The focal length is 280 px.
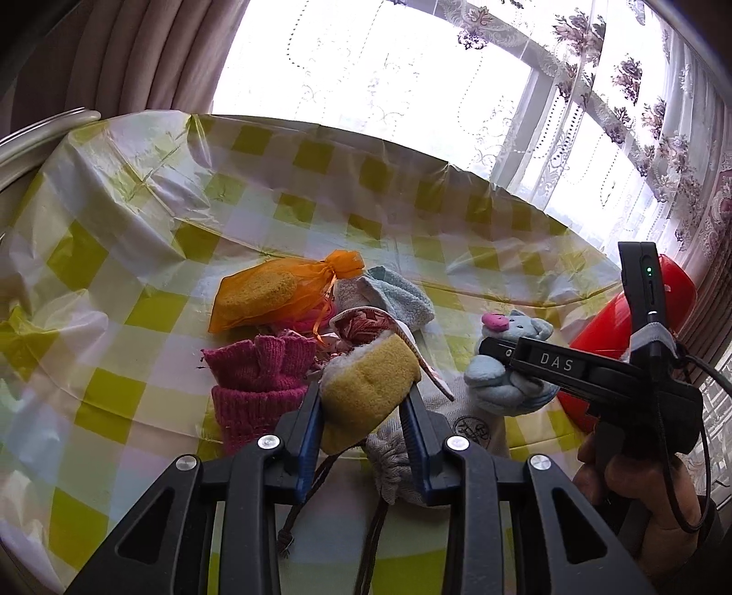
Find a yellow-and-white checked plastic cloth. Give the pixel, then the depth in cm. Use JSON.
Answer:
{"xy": [137, 229], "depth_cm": 21.8}

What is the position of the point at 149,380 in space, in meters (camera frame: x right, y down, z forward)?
(-0.165, 0.050, 0.172)

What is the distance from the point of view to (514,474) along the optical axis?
6.1 centimetres

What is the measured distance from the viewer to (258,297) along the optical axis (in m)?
0.219

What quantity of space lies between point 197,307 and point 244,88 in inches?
18.77

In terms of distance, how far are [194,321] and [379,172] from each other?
0.373 m

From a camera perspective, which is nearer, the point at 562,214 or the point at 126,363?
the point at 126,363

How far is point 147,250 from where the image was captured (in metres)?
0.235

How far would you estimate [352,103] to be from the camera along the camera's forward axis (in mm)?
459

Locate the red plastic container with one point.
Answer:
[617, 348]

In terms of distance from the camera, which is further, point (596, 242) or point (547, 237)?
point (596, 242)

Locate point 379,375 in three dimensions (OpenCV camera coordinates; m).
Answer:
(0.007, 0.023, 0.106)

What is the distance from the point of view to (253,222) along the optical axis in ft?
1.150

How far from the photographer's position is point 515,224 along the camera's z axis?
0.496m

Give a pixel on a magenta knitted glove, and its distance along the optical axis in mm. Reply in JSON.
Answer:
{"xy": [261, 375], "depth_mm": 155}

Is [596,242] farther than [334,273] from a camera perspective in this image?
Yes

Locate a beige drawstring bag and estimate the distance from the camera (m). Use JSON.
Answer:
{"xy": [398, 462], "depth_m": 0.152}

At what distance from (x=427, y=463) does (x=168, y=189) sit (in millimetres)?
385

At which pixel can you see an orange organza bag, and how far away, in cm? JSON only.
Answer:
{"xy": [270, 293], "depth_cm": 22.3}

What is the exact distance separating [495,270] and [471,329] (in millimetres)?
177

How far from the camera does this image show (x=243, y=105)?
41.8 cm

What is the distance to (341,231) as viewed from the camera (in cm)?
41.4
